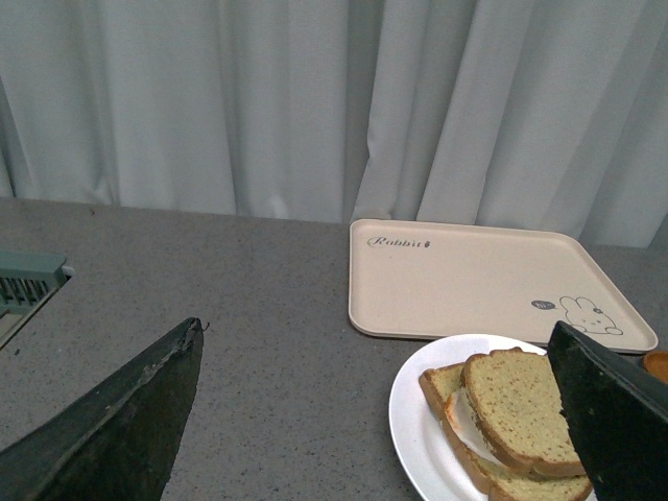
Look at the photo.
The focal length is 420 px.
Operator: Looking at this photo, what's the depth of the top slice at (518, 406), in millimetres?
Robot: 336 mm
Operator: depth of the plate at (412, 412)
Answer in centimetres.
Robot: 37.5 cm
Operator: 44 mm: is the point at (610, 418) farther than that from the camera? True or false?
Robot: true
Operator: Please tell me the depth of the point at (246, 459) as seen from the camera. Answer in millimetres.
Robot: 353 mm
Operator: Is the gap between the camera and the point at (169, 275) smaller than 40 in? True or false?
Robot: true
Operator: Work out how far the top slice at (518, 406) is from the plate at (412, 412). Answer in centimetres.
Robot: 9.0 cm
